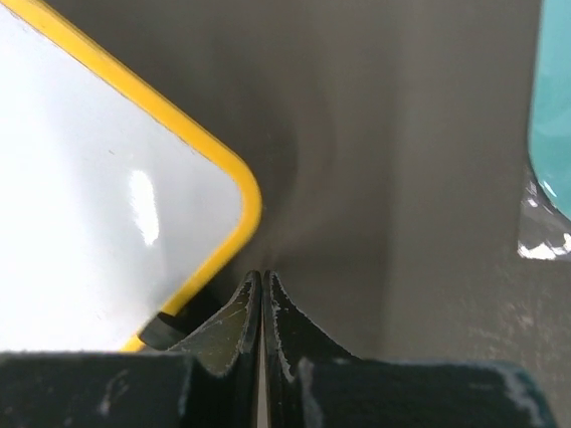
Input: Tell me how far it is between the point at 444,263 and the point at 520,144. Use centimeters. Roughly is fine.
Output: 5 centimeters
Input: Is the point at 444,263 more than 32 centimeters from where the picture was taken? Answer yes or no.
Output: no
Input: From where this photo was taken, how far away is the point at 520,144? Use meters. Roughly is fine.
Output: 0.13 meters
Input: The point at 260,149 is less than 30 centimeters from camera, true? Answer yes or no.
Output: yes
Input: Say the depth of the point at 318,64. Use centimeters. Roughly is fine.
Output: 15 centimeters
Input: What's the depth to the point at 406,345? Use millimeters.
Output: 142 millimeters
